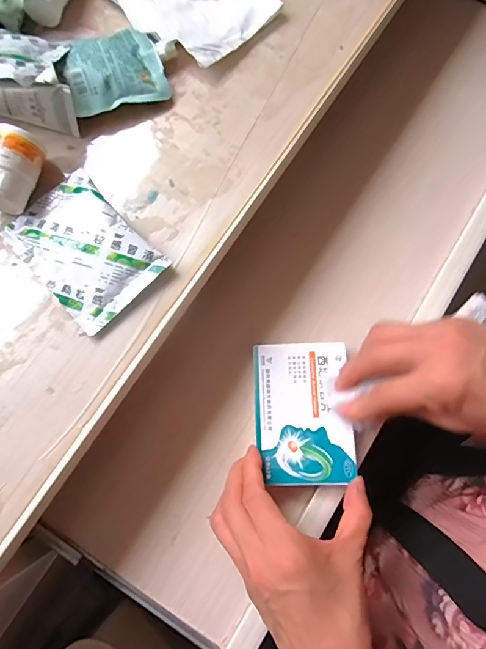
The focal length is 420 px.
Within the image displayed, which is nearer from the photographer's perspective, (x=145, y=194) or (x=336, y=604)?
(x=336, y=604)

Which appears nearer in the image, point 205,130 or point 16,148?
point 16,148

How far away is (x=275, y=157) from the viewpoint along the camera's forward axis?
295 millimetres

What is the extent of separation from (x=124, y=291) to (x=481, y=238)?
0.316 m

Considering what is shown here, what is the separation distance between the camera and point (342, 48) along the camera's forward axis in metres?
0.315

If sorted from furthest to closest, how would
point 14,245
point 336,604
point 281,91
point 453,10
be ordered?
point 453,10, point 281,91, point 14,245, point 336,604

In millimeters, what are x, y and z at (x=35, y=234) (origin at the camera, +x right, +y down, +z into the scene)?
(-136, -59, 273)

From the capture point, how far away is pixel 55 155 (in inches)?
11.57

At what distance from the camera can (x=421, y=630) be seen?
1.007 ft

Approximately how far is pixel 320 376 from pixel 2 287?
0.234 meters

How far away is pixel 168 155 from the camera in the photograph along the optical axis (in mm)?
293

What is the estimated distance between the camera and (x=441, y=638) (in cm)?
29.7

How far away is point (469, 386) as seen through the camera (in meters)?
0.238

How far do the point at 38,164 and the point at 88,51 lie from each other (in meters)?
0.090

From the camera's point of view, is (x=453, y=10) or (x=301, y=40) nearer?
(x=301, y=40)

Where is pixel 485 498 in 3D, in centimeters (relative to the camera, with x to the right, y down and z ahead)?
(19.3, 13.8, 33.1)

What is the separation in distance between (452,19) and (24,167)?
17.99 inches

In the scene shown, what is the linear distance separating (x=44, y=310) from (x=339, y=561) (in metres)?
0.247

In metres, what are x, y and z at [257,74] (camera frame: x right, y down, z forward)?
(0.011, -0.186, 0.310)

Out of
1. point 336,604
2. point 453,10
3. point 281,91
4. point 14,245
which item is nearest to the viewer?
point 336,604

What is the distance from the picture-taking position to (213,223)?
282 mm

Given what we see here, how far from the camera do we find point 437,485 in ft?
1.244

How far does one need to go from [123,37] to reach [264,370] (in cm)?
26.3
